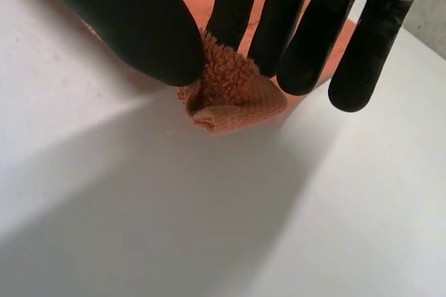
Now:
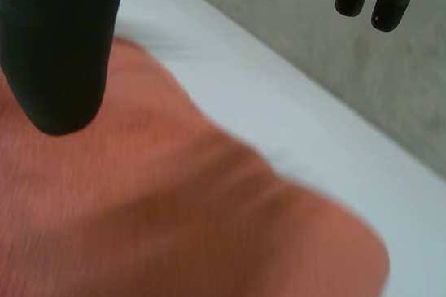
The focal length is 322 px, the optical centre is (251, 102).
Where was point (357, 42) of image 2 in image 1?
out of view
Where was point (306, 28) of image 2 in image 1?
out of view
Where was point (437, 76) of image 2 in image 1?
out of view
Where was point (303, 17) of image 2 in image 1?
out of view
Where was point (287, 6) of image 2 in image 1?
out of view
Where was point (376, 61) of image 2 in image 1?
out of view
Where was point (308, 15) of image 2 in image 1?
out of view
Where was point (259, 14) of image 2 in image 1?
out of view
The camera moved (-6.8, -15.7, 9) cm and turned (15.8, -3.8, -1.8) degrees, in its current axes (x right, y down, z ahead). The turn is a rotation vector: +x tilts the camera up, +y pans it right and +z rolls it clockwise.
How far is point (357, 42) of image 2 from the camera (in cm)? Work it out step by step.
Match in image 1: out of view, so can't triangulate
Depth by eye ≈ 61.7 cm
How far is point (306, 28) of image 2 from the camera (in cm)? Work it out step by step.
Match in image 1: out of view, so can't triangulate
Depth by eye ≈ 67.4 cm
